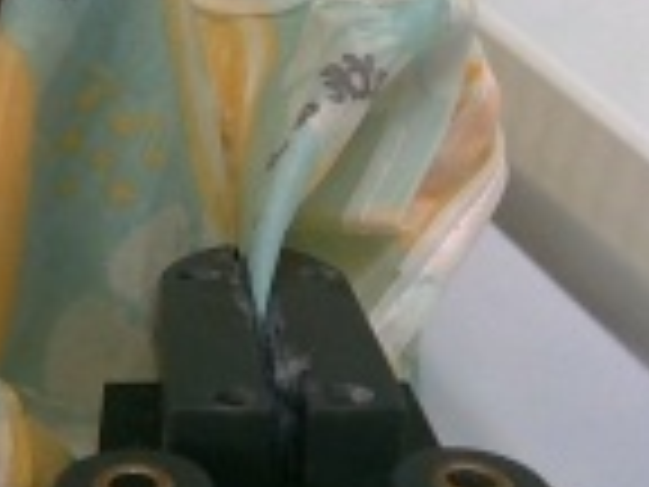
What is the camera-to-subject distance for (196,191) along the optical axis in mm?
123

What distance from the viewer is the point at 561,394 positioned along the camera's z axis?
0.19 meters

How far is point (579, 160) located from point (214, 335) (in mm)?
122

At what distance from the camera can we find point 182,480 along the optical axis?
0.236ft

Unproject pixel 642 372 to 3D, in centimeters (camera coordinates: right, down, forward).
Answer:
(6.0, 2.5, 19.6)

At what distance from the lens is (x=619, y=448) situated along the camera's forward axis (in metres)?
0.19

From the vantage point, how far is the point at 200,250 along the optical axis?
116 millimetres

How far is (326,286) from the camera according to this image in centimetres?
10.2

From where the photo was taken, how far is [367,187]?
0.12 meters

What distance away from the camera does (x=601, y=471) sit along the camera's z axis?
0.19 m

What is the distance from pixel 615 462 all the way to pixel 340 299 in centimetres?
10.7

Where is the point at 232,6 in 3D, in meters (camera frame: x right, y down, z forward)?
(-0.012, -0.029, 0.123)

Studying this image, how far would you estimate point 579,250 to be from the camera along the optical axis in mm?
213

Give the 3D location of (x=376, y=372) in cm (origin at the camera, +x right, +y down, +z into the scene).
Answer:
(0.4, 1.1, 8.5)

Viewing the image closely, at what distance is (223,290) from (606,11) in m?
0.17
